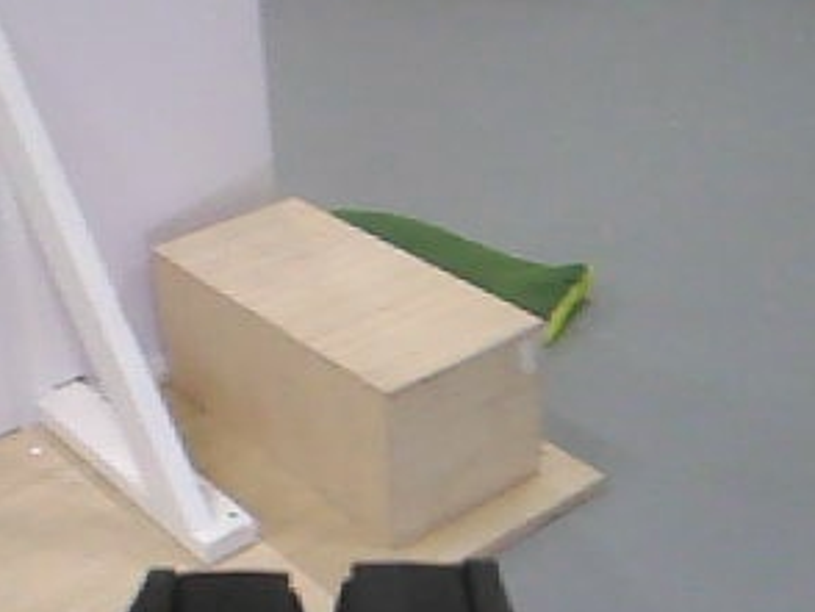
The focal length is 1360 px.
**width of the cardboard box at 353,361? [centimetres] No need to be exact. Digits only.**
29

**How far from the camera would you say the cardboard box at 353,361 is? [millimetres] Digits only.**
1463

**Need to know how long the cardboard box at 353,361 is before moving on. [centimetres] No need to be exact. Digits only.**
53

